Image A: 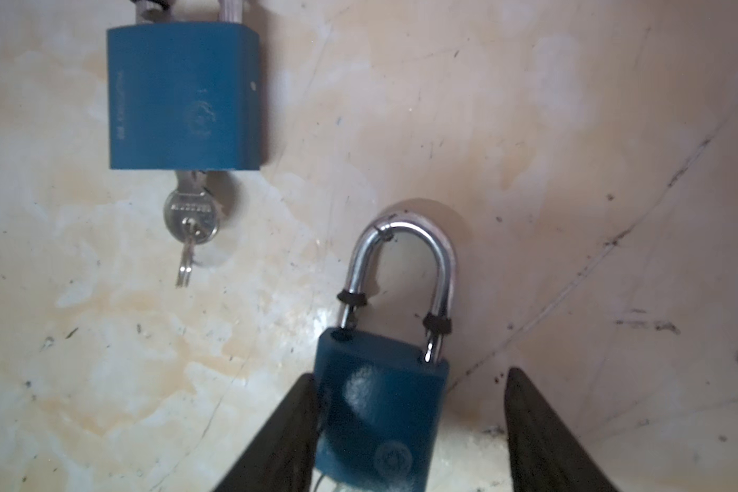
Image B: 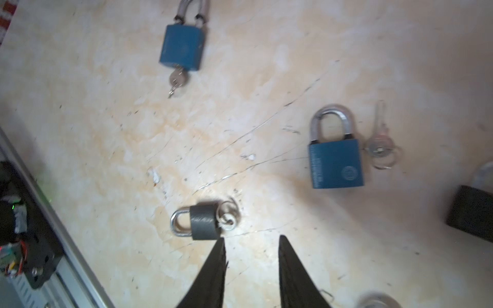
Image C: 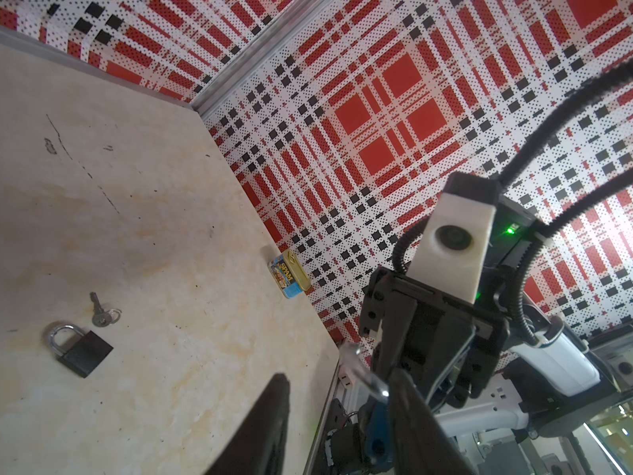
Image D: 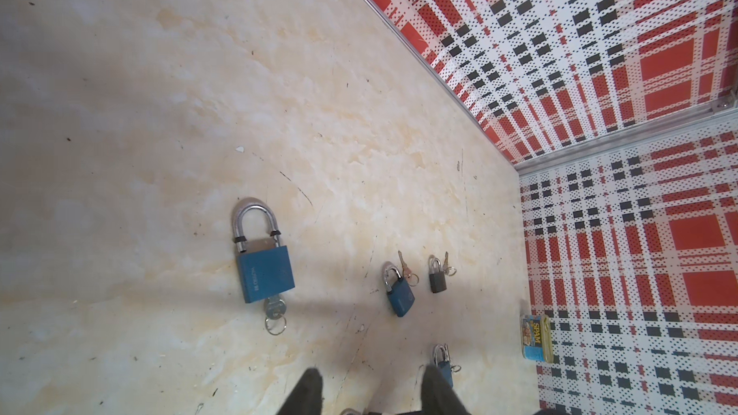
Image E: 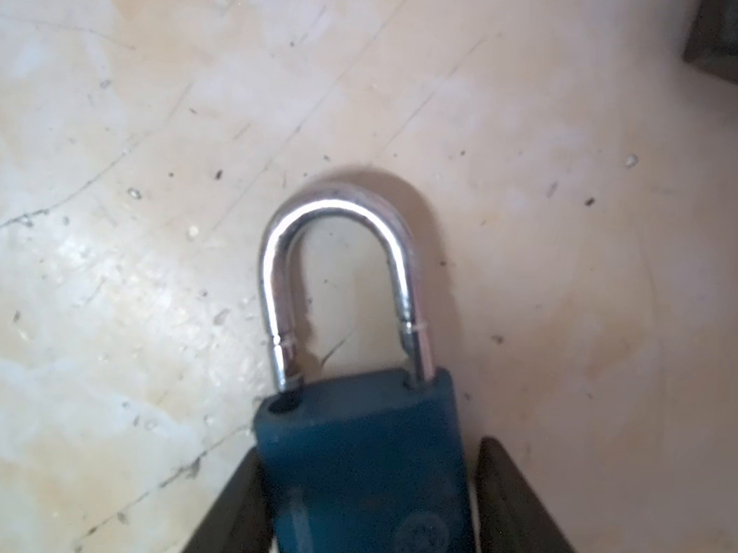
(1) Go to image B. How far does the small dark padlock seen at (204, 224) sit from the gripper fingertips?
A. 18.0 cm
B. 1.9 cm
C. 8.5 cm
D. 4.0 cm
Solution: C.
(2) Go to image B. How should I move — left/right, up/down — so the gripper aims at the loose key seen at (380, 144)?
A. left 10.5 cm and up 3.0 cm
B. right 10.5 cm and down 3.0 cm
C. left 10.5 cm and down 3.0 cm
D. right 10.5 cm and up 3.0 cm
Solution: D.
